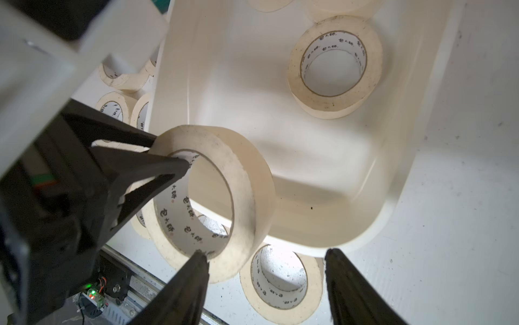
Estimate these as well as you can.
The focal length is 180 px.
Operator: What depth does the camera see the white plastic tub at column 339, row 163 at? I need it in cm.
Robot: 25.8 cm
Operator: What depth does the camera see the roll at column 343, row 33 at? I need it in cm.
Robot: 23.5 cm
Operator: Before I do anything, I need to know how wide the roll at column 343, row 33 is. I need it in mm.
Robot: 117 mm
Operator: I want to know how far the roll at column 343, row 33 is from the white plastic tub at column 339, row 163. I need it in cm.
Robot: 15.9 cm
